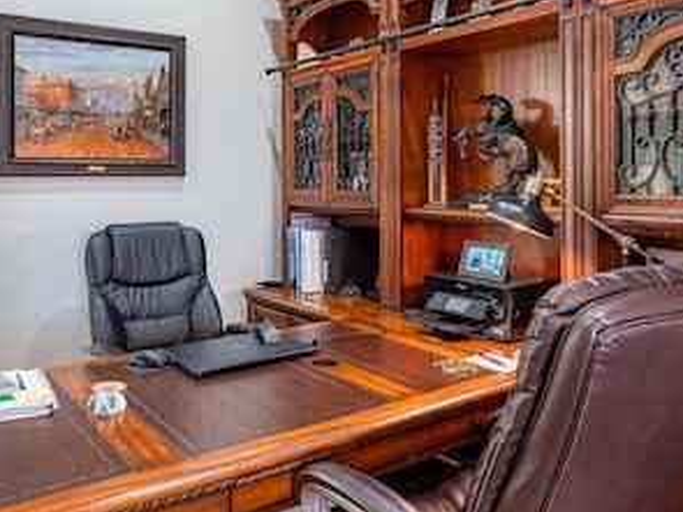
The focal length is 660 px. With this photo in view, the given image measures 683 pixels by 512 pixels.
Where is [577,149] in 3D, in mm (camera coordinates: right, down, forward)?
(763, -357, 2182)

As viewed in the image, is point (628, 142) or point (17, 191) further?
point (17, 191)

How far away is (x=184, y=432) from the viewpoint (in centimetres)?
150

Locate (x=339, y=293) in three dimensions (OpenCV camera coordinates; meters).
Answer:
(-0.02, 0.17, 3.32)

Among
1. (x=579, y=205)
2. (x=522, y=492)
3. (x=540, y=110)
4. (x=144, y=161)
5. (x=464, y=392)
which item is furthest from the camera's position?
(x=144, y=161)

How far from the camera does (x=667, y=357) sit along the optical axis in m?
1.07

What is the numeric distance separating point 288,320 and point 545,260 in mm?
1194

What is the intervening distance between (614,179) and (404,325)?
0.96 meters

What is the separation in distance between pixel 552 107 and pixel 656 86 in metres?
0.63

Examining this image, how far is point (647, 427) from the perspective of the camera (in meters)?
1.11

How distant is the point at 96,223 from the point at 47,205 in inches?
9.6

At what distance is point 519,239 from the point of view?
2.78m

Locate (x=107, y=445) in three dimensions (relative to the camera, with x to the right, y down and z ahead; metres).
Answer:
(-0.50, 0.39, 1.41)

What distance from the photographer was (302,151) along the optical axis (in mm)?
3425

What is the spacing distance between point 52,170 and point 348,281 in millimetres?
1527

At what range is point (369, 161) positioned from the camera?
2991mm

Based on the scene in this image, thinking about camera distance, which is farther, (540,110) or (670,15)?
(540,110)

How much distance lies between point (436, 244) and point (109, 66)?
178 centimetres

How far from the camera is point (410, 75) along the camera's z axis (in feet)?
9.27

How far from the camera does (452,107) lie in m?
2.97

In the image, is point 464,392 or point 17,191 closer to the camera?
point 464,392

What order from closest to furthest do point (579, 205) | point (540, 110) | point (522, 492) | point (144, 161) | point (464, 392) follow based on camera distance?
1. point (522, 492)
2. point (464, 392)
3. point (579, 205)
4. point (540, 110)
5. point (144, 161)

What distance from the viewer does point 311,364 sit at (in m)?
2.03
